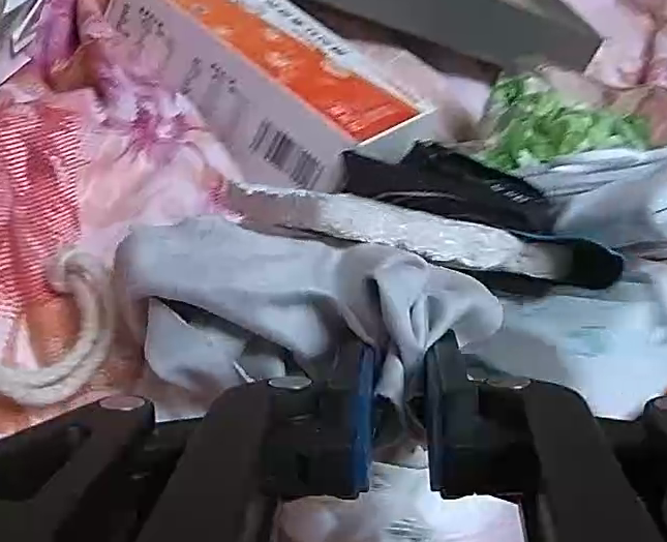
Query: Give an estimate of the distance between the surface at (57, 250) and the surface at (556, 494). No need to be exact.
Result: It comes to 7 inches.
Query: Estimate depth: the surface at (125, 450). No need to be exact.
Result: Roughly 3 inches.
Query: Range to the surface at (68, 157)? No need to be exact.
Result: 10 inches, roughly.
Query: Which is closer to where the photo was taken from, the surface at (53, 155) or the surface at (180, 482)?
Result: It's the surface at (180, 482).
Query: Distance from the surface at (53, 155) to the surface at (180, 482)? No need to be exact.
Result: Somewhere around 7 inches.
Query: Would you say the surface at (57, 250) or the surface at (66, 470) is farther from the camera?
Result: I'd go with the surface at (57, 250).
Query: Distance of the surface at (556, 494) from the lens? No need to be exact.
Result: About 3 inches.
